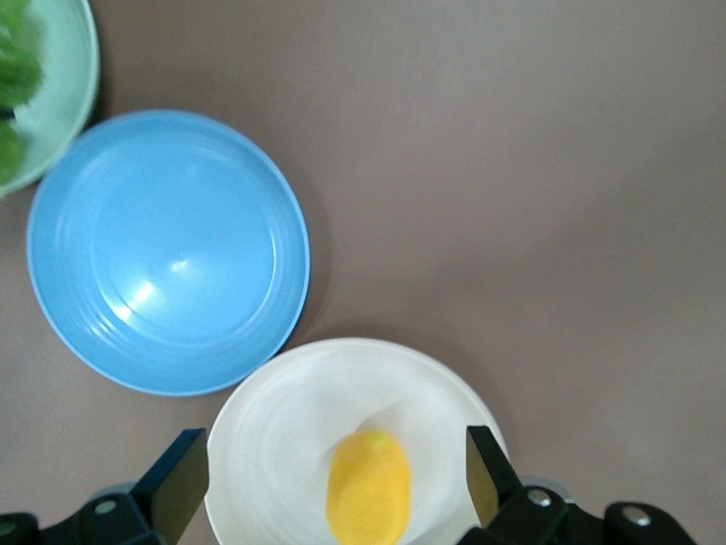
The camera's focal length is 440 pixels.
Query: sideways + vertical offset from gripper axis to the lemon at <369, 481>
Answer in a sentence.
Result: In the tool frame, pointing the fingers straight at the lemon at <369, 481> calls for a shift of 1.4 cm to the right and 8.5 cm down.
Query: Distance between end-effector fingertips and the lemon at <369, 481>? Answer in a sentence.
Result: Distance from the claw tips to the lemon at <369, 481> is estimated at 13.7 cm.
